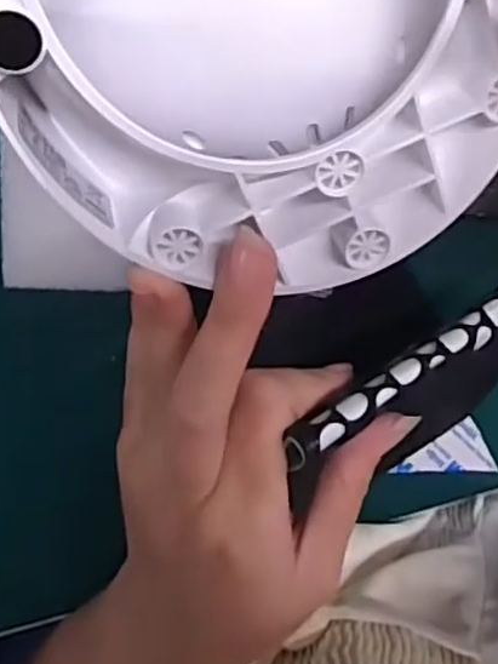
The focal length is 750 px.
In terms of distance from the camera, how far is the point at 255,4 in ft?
0.55

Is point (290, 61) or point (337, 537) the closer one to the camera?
point (290, 61)

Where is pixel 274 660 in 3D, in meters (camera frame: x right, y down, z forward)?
(0.010, 0.121, 0.295)

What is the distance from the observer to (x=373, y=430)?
0.22m

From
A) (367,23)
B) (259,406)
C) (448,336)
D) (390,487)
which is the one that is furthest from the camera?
(390,487)

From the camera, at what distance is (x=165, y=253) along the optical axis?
17.0 centimetres

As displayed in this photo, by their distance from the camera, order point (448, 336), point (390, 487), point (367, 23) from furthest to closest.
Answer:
point (390, 487) → point (448, 336) → point (367, 23)

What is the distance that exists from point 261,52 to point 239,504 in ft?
0.37

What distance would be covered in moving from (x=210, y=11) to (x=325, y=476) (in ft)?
0.43

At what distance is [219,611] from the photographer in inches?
8.28

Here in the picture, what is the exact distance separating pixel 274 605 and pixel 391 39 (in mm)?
154

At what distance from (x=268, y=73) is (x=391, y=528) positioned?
207 millimetres

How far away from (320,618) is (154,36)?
0.22 meters

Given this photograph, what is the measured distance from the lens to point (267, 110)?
178mm

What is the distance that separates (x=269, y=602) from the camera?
8.53 inches

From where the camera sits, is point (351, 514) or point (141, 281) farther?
point (351, 514)

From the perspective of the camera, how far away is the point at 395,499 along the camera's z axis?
31.7 centimetres

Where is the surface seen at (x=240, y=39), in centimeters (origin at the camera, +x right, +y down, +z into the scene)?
(-0.2, -6.9, 17.0)

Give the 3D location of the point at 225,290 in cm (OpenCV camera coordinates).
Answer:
(-0.5, -1.0, 17.2)

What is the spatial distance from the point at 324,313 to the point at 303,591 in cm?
10.0

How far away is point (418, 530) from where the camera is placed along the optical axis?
0.32 meters

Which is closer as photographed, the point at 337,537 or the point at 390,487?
the point at 337,537

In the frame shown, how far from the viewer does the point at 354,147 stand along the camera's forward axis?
16.2cm
